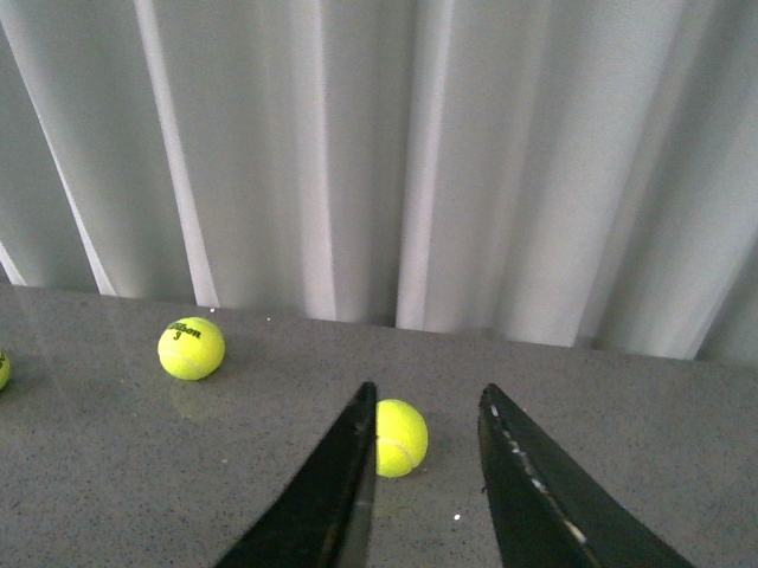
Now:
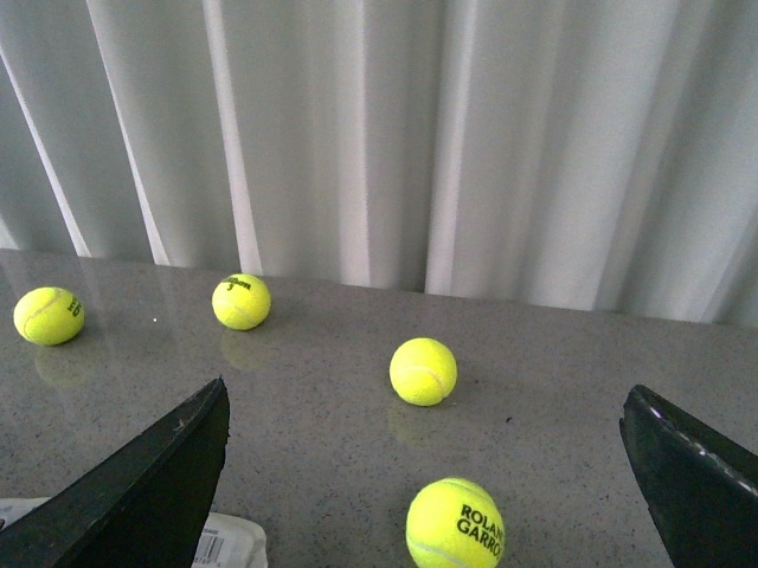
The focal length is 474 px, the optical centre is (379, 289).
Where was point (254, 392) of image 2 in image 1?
[203, 461]
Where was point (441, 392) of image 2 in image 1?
[410, 464]
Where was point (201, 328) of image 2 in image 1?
[148, 377]
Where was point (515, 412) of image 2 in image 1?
hidden
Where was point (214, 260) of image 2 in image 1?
[166, 289]
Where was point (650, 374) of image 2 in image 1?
[634, 425]
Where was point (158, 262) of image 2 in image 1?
[103, 291]
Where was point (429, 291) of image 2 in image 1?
[400, 325]
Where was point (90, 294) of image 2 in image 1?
[22, 334]
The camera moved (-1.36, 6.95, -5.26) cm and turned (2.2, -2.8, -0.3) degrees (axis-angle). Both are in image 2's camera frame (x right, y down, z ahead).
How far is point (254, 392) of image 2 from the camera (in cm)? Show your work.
Match in image 1: (203, 461)
Lens distortion: small
With the camera's turn undone = (203, 461) rotated by (-2.2, 2.8, 0.3) degrees = (226, 478)
Disparity in y = 478 - 392 = 86 px
Pixels from centre = 478 - 289 = 189 px
Depth = (focal length * move down - pixels from centre * move ahead) / disparity = (474 * 6.95 - 189 * (-5.26)) / 86 = (3294.3 - (-994.14)) / 86 = 4288.44 / 86 = 49.9 cm
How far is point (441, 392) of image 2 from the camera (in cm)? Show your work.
Match in image 1: (410, 464)
Lens distortion: small
With the camera's turn undone = (410, 464) rotated by (-2.2, 2.8, 0.3) degrees = (433, 486)
Disparity in y = 486 - 392 = 94 px
Pixels from centre = 486 - 289 = 197 px
Depth = (focal length * move down - pixels from centre * move ahead) / disparity = (474 * 6.95 - 197 * (-5.26)) / 94 = (3294.3 - (-1036.22)) / 94 = 4330.52 / 94 = 46.1 cm
